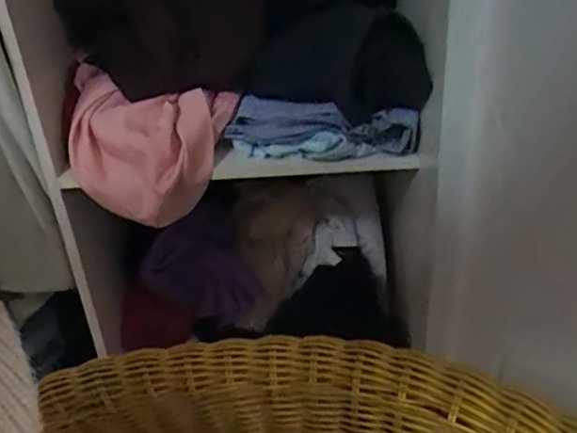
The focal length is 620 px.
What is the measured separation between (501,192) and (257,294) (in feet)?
1.61

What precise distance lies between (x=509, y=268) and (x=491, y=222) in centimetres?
9.2

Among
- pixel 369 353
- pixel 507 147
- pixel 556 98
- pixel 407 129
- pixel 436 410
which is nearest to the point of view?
pixel 436 410

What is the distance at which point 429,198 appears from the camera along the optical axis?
96.9 centimetres

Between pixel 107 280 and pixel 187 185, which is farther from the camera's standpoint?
pixel 107 280

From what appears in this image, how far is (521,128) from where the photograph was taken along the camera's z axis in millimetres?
612

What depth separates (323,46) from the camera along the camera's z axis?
890mm

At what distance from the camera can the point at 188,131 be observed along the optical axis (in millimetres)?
858

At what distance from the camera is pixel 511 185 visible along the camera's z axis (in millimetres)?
742

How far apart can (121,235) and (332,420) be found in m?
0.78

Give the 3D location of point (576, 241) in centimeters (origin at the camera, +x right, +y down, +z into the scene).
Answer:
(33.7, 2.9, 72.3)

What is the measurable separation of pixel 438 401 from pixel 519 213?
0.45m

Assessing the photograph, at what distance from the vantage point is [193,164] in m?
0.86

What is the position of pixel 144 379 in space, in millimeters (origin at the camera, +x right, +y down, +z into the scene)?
(-108, 122, 464)

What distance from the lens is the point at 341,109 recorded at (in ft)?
2.76

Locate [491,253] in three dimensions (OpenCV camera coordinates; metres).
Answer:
(0.295, 0.054, 0.898)

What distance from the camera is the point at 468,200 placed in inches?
34.28

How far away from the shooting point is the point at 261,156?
905mm

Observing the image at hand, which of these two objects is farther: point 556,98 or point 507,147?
point 507,147

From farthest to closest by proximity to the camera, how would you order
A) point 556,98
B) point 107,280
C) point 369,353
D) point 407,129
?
point 107,280
point 407,129
point 556,98
point 369,353

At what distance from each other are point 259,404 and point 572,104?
1.032 feet

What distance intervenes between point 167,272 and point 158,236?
6.7cm

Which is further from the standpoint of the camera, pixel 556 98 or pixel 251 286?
pixel 251 286
